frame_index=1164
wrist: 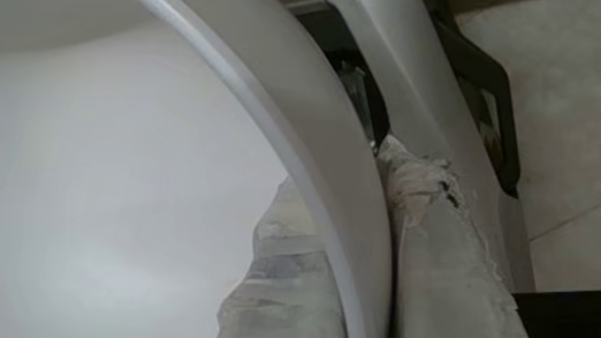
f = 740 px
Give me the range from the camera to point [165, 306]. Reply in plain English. It's about 214 mm away.
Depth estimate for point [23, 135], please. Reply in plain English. Close to 207 mm.
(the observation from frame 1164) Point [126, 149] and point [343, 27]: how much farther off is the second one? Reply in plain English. It's 590 mm farther away.
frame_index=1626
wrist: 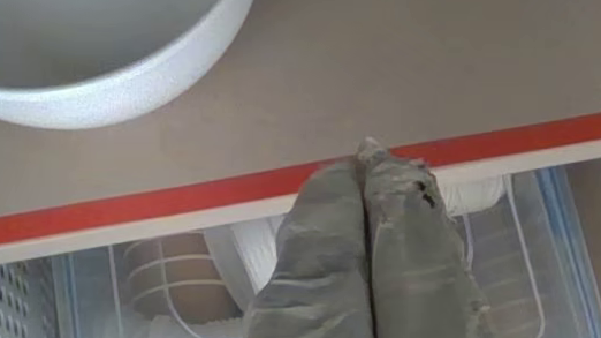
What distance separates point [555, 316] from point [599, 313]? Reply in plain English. I get 24 mm.
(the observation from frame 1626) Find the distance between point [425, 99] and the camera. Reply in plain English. About 241 mm from the camera.
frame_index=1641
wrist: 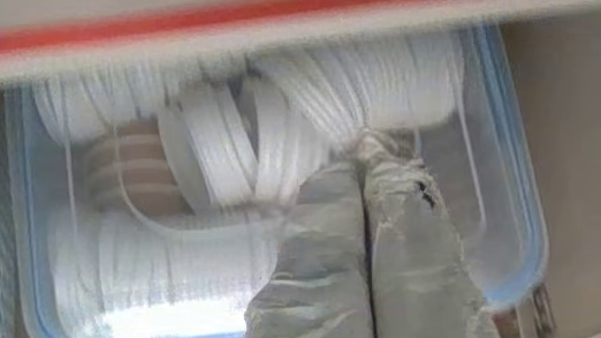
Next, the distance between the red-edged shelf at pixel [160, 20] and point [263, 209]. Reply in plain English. Roughly 226 mm in a straight line.
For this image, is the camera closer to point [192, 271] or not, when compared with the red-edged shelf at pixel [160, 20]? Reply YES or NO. NO
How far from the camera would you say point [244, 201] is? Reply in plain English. Estimated at 458 mm.
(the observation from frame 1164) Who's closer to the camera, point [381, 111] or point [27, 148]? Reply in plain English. The closer one is point [27, 148].
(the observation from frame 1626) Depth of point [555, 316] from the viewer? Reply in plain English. Approximately 410 mm.
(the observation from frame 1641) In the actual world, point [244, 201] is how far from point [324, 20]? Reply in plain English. The distance is about 224 mm.
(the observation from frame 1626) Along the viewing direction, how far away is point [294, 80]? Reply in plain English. It's 244 mm away.
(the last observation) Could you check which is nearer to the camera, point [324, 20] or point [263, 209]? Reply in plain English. Point [324, 20].
